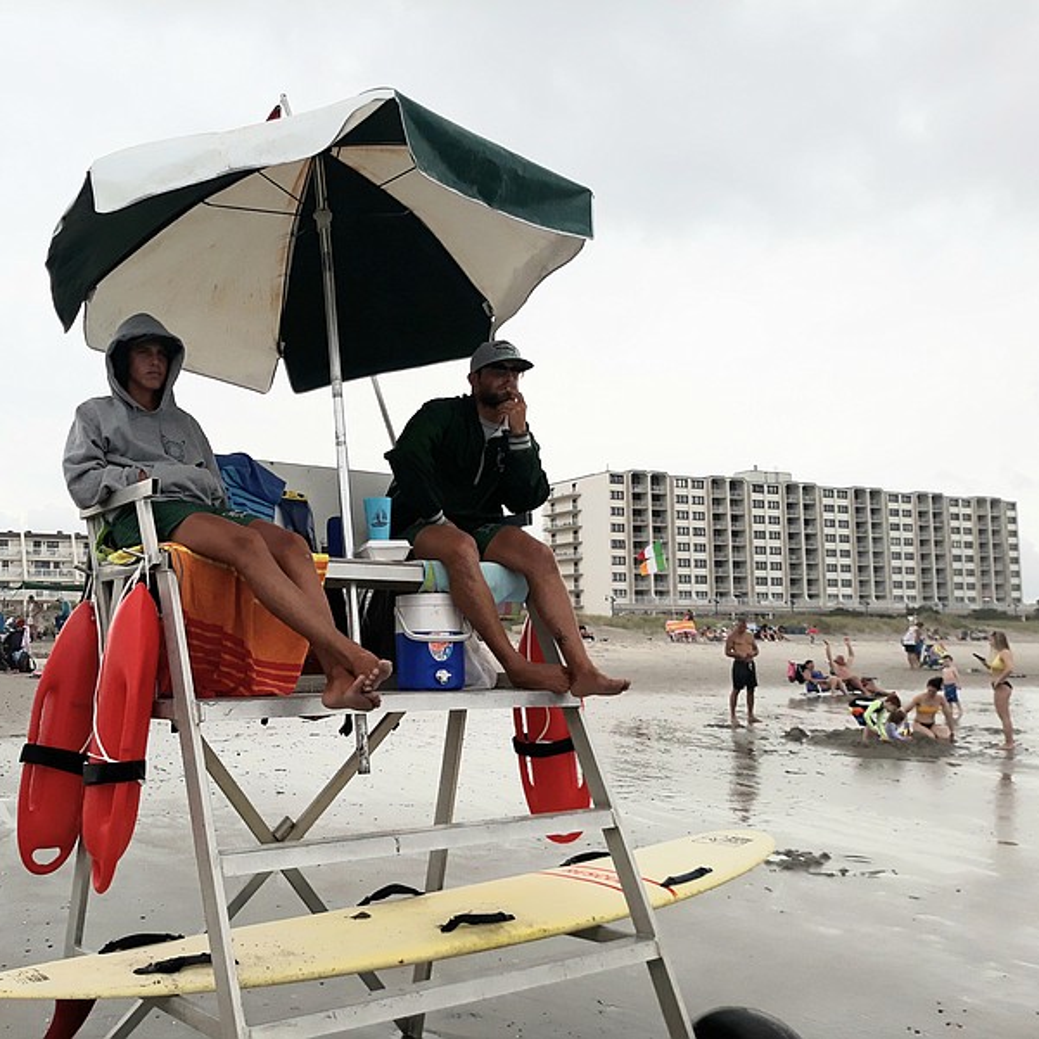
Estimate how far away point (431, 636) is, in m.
3.068
